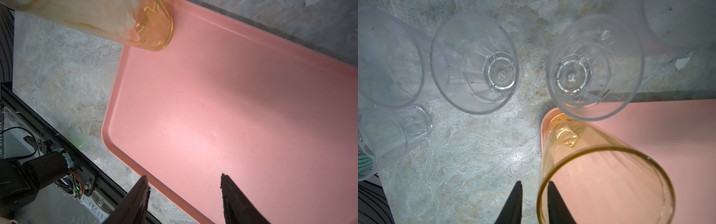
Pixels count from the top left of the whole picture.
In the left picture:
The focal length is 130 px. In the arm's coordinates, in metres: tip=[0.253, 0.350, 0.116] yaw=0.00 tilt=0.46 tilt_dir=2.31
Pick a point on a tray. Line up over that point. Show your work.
Tray: pixel (232, 96)
Spot straight below the gripper: (204, 137)
Offset right in the image ≈ 0.038 m
Offset up in the image ≈ 0.059 m
Image right, in the arm's axes = (cos(yaw), sin(yaw)) = (cos(0.00), sin(0.00)) = (1.000, 0.000)
Image up, in the arm's axes = (-sin(yaw), cos(yaw)) = (0.000, 1.000)
Move = offset right · image right + offset up · image up = 0.038 · (1.000, 0.000) + 0.059 · (0.000, 1.000) = (0.038, 0.059) m
Goal = tip + move = (0.253, 0.350) + (0.038, 0.059) = (0.291, 0.409) m
Length of the move = √(0.038² + 0.059²) = 0.070 m
Lined up before moving (within 0.02 m)? 0.070 ≥ 0.02, so no
